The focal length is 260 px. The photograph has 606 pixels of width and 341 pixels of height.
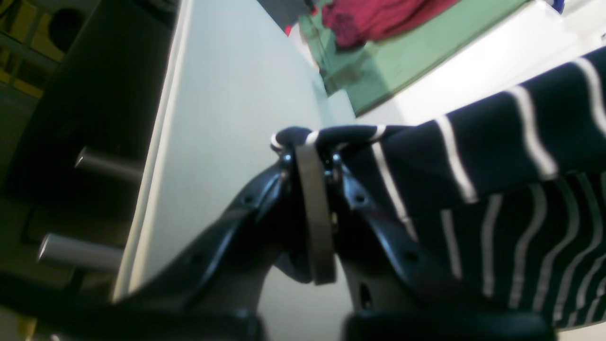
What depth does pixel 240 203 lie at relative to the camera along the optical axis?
0.276 feet

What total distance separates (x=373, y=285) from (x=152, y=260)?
163 mm

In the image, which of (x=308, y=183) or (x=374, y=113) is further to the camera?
(x=374, y=113)

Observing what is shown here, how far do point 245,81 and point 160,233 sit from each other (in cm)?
25.7

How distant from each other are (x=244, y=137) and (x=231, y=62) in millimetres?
121

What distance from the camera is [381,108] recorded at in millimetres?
658

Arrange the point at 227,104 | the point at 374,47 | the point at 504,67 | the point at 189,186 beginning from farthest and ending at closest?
the point at 374,47, the point at 504,67, the point at 227,104, the point at 189,186

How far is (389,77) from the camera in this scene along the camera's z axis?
63.4 centimetres

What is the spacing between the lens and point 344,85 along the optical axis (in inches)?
27.63

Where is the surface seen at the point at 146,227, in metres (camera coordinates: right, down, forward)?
(-0.114, 0.038, 0.181)

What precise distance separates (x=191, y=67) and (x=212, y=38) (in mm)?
86

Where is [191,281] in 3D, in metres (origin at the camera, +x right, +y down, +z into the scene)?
(-0.025, 0.023, 0.055)

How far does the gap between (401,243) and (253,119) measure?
31.8 cm

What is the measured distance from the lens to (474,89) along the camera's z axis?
20.43 inches

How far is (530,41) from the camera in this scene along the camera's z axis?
0.478m

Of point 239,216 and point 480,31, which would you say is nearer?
point 239,216

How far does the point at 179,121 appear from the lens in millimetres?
239

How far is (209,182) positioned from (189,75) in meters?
0.122

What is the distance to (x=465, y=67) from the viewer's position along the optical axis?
54.8 centimetres

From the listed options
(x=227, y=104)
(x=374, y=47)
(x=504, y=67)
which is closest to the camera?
(x=227, y=104)

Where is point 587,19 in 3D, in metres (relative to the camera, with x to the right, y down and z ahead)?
(0.481, -0.265, 0.428)

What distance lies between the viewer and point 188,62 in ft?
0.916

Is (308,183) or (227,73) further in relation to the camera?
(227,73)
